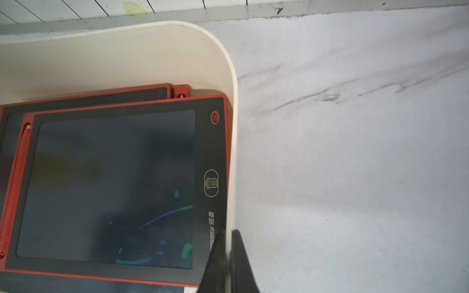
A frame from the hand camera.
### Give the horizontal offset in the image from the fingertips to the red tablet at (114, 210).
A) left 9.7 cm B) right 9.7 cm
A) left 9.7 cm

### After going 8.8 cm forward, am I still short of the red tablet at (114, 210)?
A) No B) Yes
A) No

